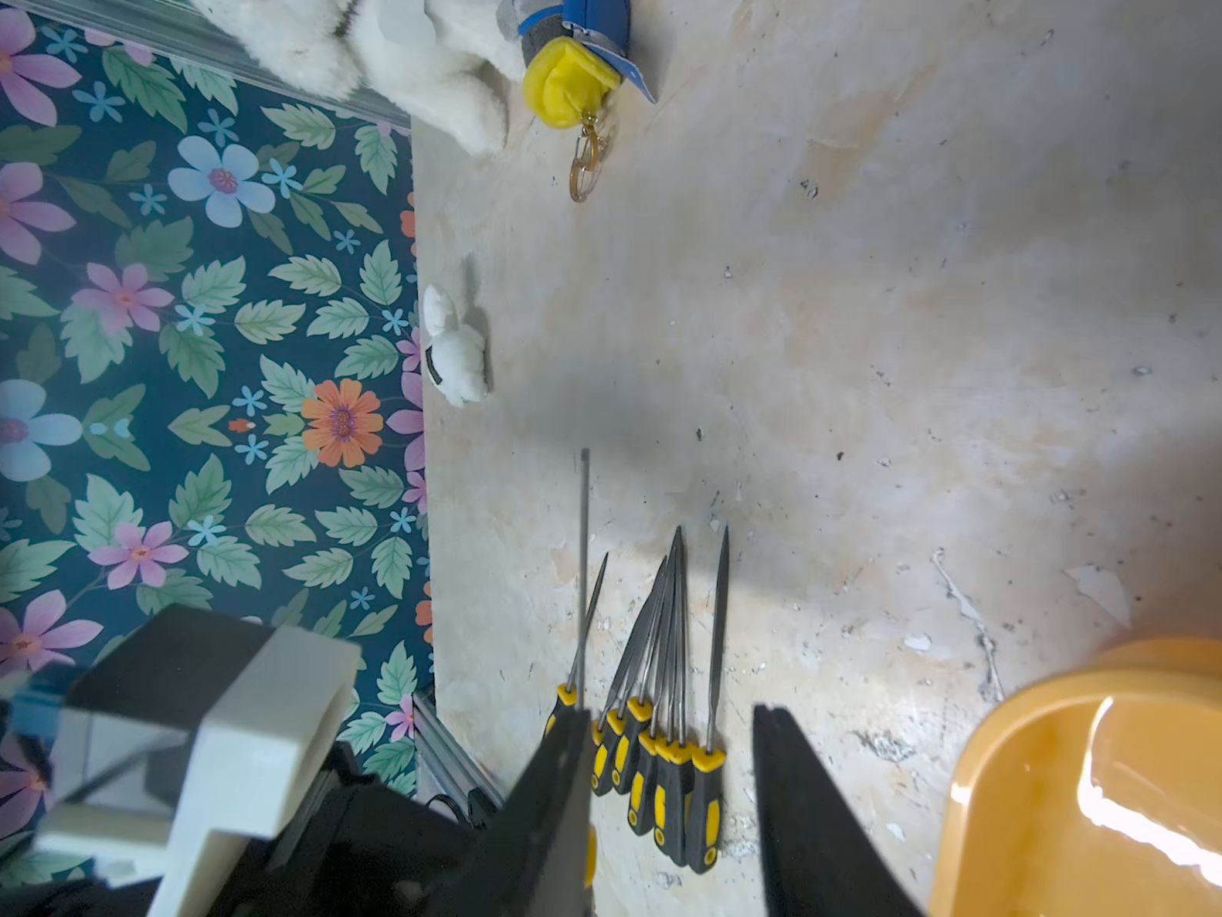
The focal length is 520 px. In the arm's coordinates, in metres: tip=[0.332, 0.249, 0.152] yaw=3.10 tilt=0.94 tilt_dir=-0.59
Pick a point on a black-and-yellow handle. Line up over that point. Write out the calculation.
Black-and-yellow handle: at (704, 822)
Spot straight below the gripper: (965, 585)
Gap right in the picture ~ -0.116 m
Gap up in the picture ~ -0.140 m
Picture right, in the arm's axes = (cos(yaw), sin(yaw)) = (cos(3.10), sin(3.10)) = (-0.999, 0.042)
Picture up, in the arm's axes = (-sin(yaw), cos(yaw)) = (-0.042, -0.999)
Move = gap right * picture right + gap up * picture up = -0.116 * (-0.999, 0.042) + (-0.140) * (-0.042, -0.999) = (0.122, 0.135) m
New position = tip + move = (0.332, 0.249) + (0.122, 0.135) = (0.454, 0.384) m
Length of the move = sqrt(0.122**2 + 0.135**2) = 0.182 m
Lined up before the move (within 0.02 m)? 0.182 >= 0.02, so no
